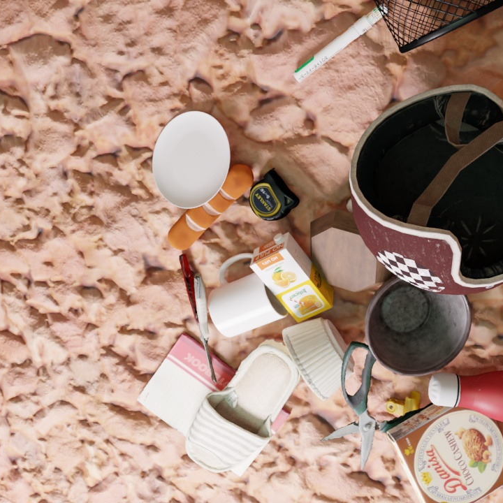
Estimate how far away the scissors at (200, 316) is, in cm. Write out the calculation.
Opposite edges: (184, 254), (216, 382)
Physical size across the view ≈ 19.1 cm
Size in pixels = sqrt((216 - 184)^2 + (382 - 254)^2) = 132 px
Focal length ≈ 640 px
Depth = focal length * physical size / size in pixels = 640 * 19.1 / 132 = 92.6 cm
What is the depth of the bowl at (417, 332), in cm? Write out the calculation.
Opposite edges: (365, 325), (471, 325)
Physical size across the view ≈ 14.3 cm
Size in pixels = 471 - 365 = 106 px
Depth = focal length * physical size / size in pixels = 640 * 14.3 / 106 = 86.3 cm
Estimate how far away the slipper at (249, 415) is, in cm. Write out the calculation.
Opposite edges: (287, 351), (195, 462)
Physical size across the view ≈ 21.6 cm
Size in pixels = sqrt((287 - 195)^2 + (462 - 351)^2) = 144 px
Depth = focal length * physical size / size in pixels = 640 * 21.6 / 144 = 96.0 cm
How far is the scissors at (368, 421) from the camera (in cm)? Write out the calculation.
Opposite edges: (352, 341), (362, 468)
Physical size across the view ≈ 17.7 cm
Size in pixels = sqrt((362 - 352)^2 + (468 - 341)^2) = 127 px
Depth = focal length * physical size / size in pixels = 640 * 17.7 / 127 = 89.2 cm
